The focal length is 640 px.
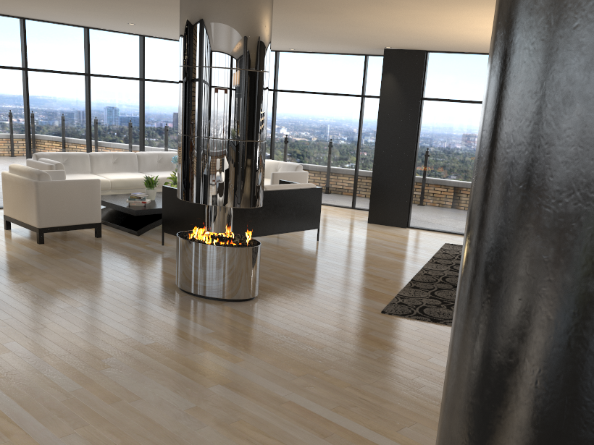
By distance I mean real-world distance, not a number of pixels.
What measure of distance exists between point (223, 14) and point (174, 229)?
3.08 meters

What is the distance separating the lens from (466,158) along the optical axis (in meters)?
9.94

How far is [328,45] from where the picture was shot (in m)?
10.3

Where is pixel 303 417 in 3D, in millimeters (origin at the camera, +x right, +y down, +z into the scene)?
(41, 1184, 3790)

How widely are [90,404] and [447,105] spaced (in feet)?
25.2

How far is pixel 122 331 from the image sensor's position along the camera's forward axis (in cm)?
504

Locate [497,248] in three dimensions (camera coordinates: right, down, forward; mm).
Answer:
(316, 41, 1003)

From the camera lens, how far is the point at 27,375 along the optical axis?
415 cm

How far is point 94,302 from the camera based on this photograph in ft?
18.6

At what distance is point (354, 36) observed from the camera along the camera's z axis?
8737mm

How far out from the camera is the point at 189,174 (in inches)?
232

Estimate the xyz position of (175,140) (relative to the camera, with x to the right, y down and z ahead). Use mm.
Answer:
(-2190, -1479, 11802)

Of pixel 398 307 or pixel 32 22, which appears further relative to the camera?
pixel 32 22

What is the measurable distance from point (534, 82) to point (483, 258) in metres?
0.28

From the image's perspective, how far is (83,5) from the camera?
25.0 feet

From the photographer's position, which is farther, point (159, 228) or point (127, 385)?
point (159, 228)

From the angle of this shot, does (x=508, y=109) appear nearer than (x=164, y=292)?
Yes

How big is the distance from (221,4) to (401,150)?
5278 mm

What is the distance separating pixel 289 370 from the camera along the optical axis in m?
4.48

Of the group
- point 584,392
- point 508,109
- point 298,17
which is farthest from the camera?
point 298,17

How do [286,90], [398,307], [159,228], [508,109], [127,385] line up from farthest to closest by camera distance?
[286,90] > [159,228] > [398,307] > [127,385] > [508,109]

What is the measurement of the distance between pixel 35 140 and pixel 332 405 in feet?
25.3

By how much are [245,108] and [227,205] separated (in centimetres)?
86
